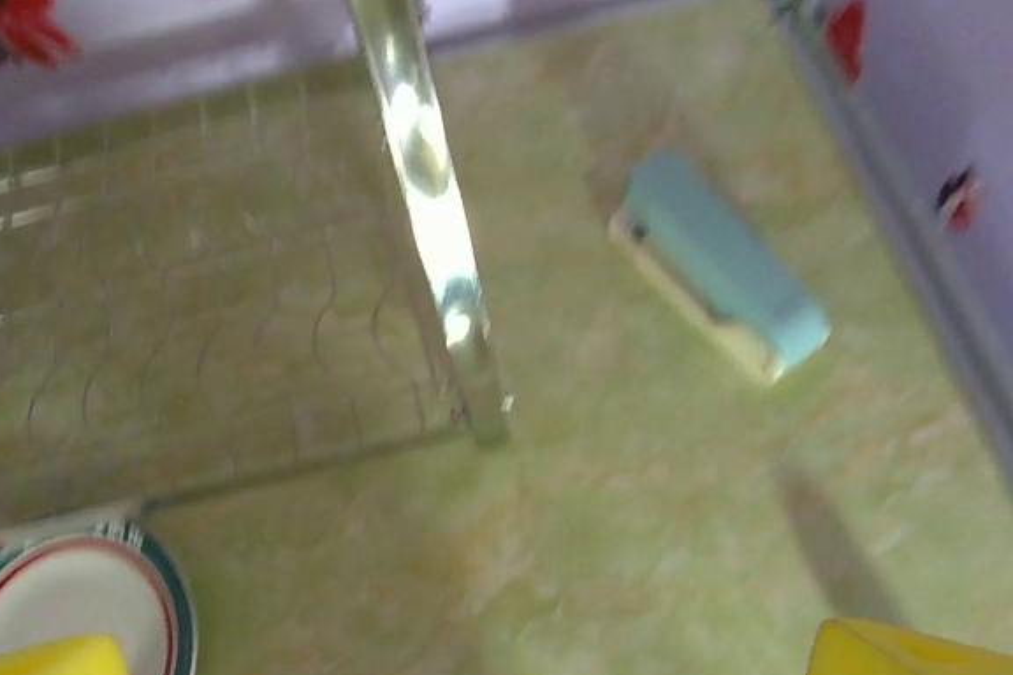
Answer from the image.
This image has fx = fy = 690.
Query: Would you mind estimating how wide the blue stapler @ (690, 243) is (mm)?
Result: 65 mm
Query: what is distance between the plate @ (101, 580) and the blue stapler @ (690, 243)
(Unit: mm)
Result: 410 mm
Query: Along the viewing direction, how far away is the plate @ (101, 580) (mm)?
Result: 421 mm
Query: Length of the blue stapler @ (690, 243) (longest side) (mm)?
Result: 144 mm
